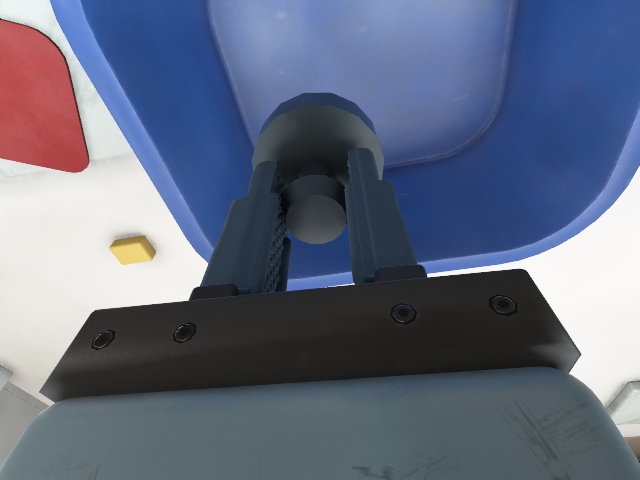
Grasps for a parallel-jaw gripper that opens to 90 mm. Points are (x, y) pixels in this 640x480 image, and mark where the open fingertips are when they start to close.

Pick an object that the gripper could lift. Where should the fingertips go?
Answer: [[120, 230], [147, 262]]

